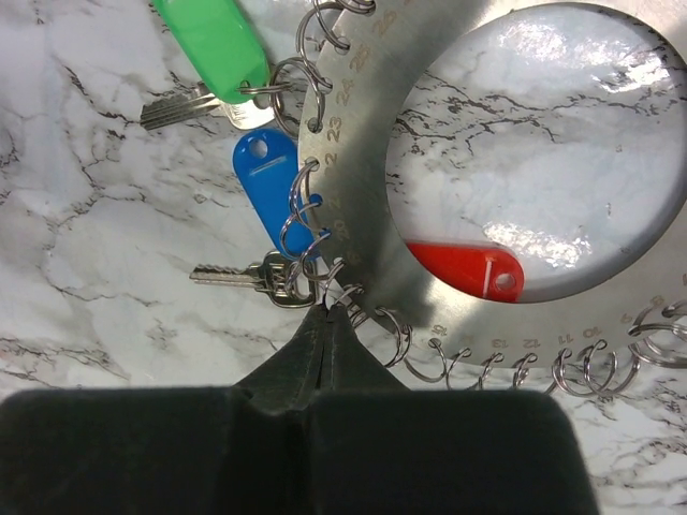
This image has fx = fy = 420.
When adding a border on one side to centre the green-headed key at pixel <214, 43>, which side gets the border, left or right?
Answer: Left
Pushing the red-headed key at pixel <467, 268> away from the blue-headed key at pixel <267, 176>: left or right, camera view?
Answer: Right
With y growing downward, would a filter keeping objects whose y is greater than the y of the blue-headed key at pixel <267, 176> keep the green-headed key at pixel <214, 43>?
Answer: No
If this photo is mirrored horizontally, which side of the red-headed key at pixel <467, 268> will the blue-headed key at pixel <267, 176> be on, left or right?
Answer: Right
